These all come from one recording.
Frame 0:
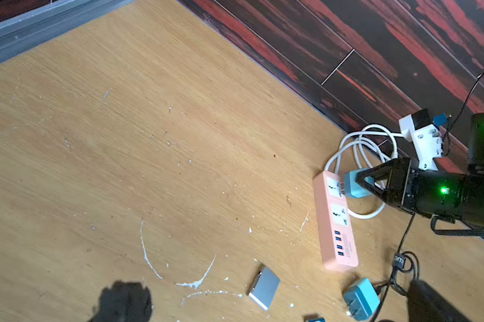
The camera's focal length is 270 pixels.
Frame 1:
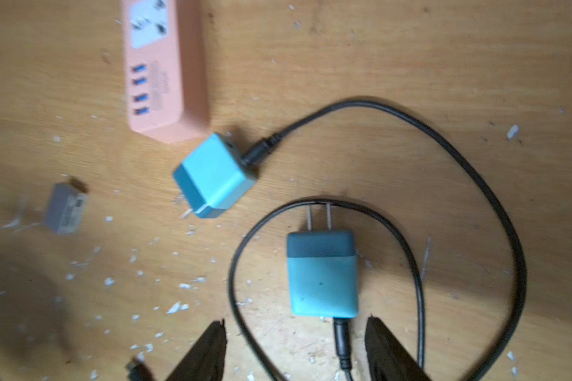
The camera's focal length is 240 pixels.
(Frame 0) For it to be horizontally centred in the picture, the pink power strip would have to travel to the left.
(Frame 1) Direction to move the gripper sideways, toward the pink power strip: left.
